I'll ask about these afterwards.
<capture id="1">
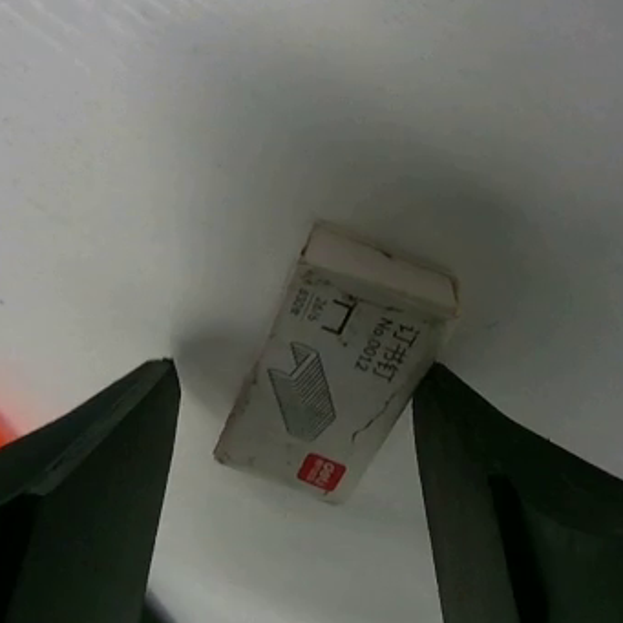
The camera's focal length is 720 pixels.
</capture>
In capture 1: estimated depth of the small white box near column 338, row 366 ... 0.132 m.
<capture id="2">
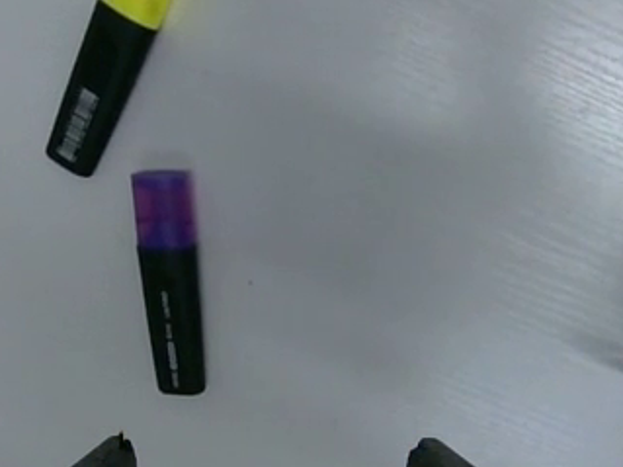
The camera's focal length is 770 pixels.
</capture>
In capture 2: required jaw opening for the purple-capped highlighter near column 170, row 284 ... 0.026 m.
